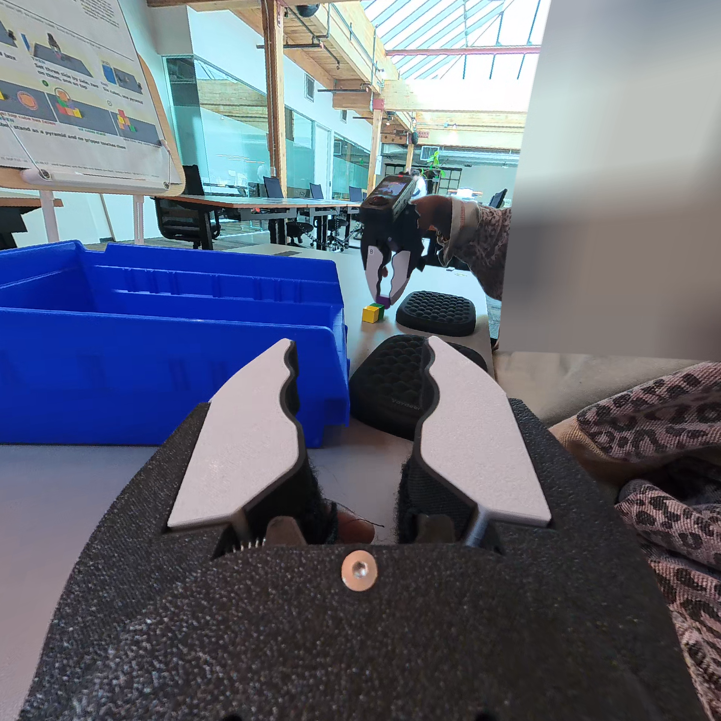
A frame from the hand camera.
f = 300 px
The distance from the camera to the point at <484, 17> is 480.5 centimetres.
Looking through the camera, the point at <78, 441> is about 20.2 centimetres away.
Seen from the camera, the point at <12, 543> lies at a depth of 14.8 centimetres.
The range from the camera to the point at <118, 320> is 15.5 centimetres.
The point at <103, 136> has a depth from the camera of 47.5 centimetres.
